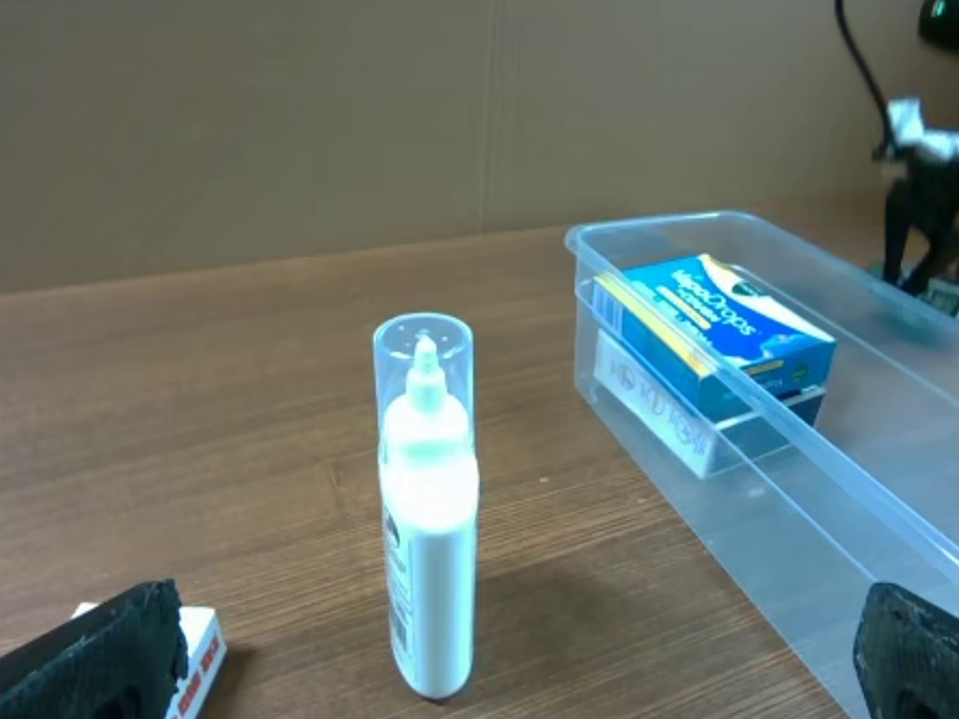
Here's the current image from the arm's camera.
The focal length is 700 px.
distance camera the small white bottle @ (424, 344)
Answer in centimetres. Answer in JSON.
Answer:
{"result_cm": 20.1}
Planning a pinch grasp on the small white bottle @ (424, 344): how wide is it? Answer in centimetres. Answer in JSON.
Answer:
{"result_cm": 2.9}
